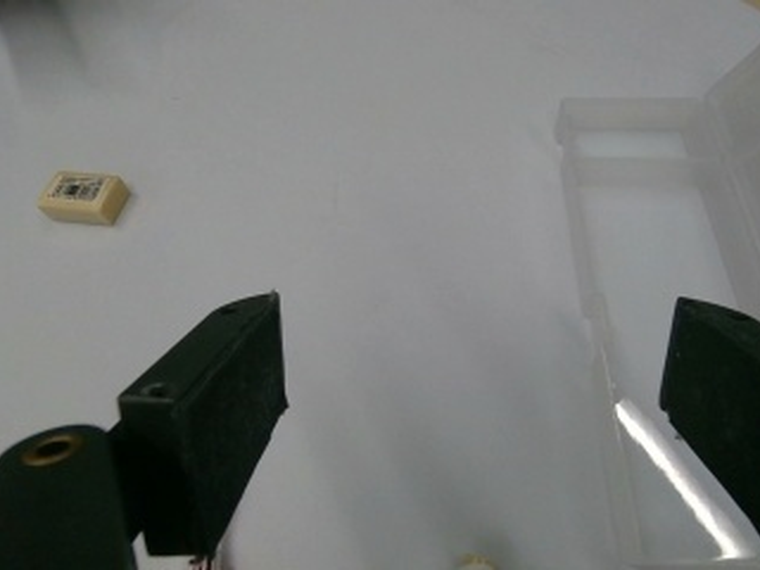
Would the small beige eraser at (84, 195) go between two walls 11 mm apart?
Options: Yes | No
No
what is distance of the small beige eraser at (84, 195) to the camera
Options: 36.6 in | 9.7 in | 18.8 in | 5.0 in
9.7 in
